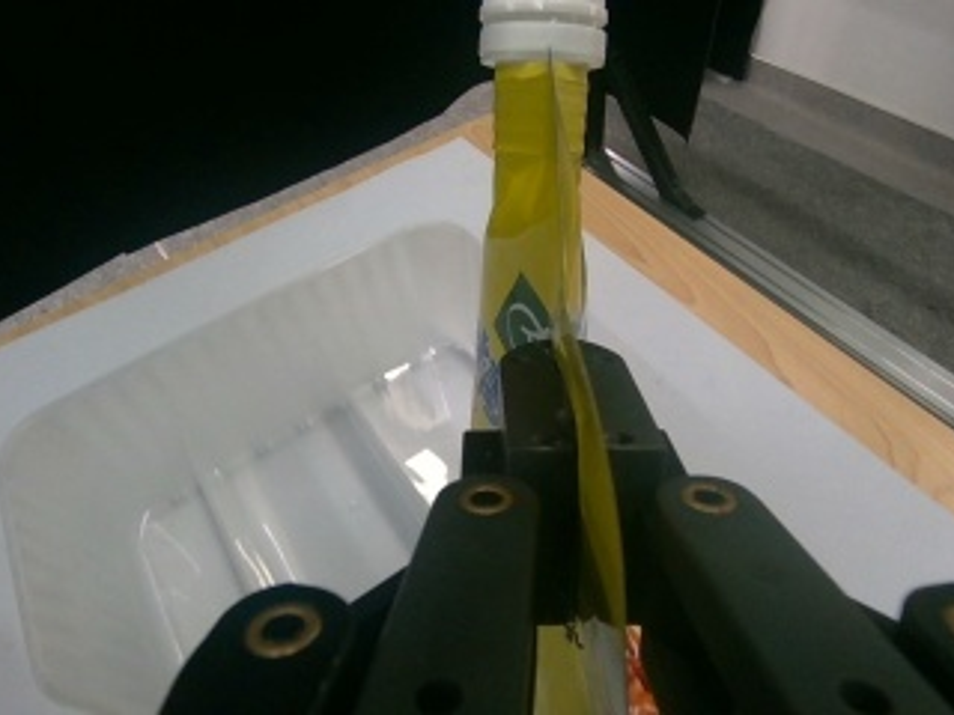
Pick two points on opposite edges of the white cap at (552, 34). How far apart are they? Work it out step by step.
True span ≈ 2.0 cm
Opposite edges: (481, 34), (603, 34)
Apparent span = 603 − 481 = 122 px
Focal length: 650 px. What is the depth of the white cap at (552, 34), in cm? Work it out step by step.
Depth = focal length × true span / apparent span = 650 × 2.0 / 122 = 10.7 cm
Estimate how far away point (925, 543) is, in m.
0.31
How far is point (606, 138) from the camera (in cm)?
162.4
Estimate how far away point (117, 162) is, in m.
1.13
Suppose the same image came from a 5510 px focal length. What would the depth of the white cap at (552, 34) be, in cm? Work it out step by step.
Depth = focal length × true span / apparent span = 5510 × 2.0 / 122 = 90.3 cm
